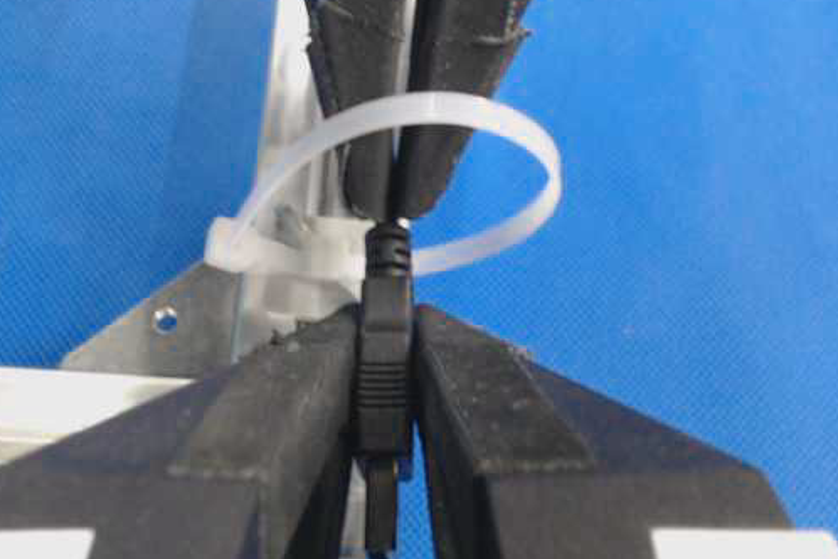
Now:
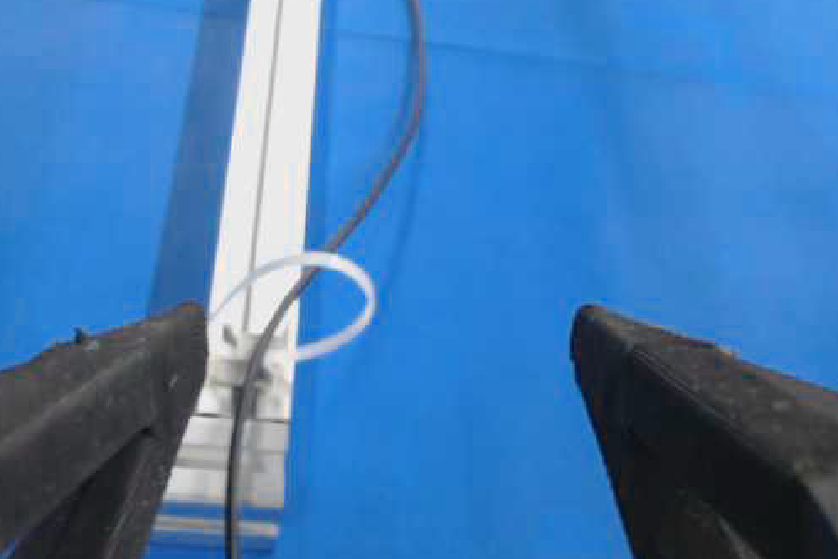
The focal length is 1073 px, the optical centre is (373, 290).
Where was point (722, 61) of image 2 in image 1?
out of view
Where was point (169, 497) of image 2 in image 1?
hidden
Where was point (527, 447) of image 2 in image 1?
[813, 390]
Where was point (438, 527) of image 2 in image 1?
hidden
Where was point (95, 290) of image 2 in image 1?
[80, 128]
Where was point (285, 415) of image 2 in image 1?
hidden
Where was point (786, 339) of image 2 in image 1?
out of view
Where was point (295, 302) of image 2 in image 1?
hidden
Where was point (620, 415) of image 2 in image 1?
on the gripper
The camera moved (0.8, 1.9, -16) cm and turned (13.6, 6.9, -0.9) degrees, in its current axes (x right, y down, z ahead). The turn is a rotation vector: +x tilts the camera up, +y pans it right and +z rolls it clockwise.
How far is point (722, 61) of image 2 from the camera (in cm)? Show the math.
Match in image 1: out of view, so can't triangulate
Estimated depth ≈ 53.8 cm
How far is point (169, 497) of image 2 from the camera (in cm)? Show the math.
Match in image 1: hidden, so can't triangulate
Estimated depth ≈ 30.9 cm
